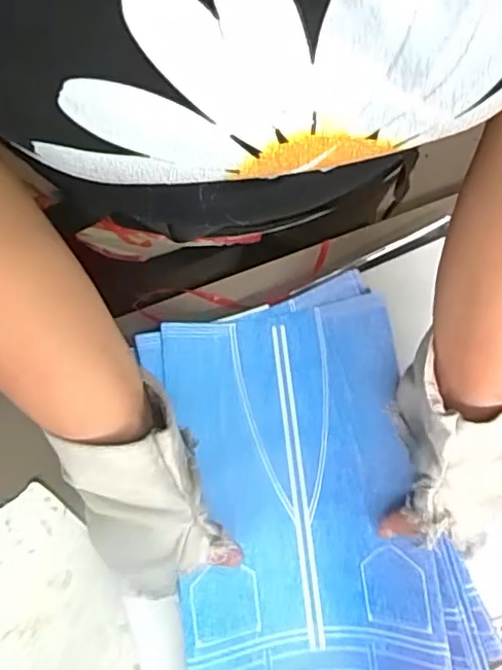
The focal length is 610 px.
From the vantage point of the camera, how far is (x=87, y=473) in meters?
0.361

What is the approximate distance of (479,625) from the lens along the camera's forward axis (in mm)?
403

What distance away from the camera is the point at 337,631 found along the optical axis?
0.457 meters

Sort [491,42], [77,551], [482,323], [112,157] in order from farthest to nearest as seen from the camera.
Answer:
[77,551]
[482,323]
[112,157]
[491,42]

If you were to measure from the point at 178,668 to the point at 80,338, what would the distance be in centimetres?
26.7

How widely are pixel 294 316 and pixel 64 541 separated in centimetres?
25.3

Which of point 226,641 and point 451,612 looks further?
point 226,641

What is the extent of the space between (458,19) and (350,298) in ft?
0.911

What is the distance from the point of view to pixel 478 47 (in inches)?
7.12

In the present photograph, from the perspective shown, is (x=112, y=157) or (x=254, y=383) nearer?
(x=112, y=157)

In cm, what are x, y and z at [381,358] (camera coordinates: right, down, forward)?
(9.1, 1.6, 42.6)

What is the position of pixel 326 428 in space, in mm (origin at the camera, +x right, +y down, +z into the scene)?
(58, 71, 466)

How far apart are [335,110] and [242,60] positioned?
0.037 meters

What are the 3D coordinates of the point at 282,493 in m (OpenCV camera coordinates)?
(0.024, 0.122, 0.475)

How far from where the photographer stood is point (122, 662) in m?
0.471

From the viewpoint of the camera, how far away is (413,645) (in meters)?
0.423

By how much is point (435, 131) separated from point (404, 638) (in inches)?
14.00

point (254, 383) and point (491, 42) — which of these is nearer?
point (491, 42)

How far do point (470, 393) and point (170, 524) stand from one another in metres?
0.193

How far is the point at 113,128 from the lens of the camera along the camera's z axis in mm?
192

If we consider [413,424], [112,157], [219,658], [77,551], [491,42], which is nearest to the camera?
[491,42]

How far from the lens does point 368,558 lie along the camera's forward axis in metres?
0.446

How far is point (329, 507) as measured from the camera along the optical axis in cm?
46.4
